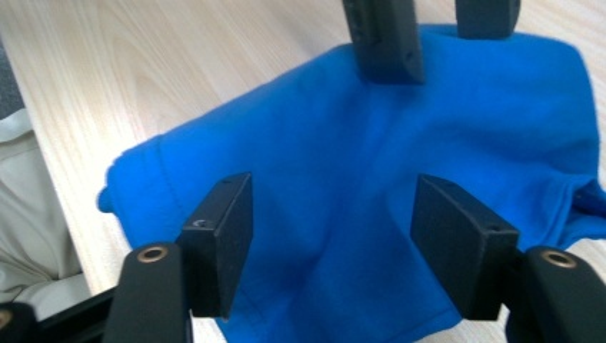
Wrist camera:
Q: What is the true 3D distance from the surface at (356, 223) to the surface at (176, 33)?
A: about 18.7 centimetres
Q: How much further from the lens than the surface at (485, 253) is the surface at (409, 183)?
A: about 3.5 centimetres
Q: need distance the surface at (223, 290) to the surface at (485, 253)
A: about 5.7 centimetres
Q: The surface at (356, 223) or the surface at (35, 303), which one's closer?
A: the surface at (356, 223)
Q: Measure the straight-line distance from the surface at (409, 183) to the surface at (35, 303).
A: about 39.9 centimetres
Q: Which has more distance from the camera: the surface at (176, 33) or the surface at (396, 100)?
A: the surface at (176, 33)
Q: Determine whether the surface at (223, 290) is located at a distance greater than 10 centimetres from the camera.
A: no
